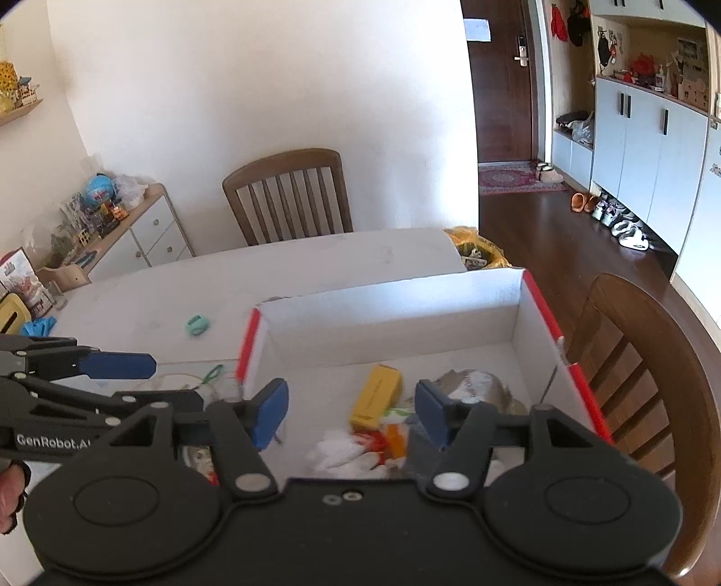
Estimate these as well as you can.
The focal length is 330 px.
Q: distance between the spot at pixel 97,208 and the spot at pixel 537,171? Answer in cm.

I get 294 cm.

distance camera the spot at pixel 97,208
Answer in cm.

About 102 cm.

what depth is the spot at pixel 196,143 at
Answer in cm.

Around 110 cm.

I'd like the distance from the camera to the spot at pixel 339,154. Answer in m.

1.07 m from the camera.

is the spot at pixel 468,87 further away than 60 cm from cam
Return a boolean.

True

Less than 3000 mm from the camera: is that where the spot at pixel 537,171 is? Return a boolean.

True

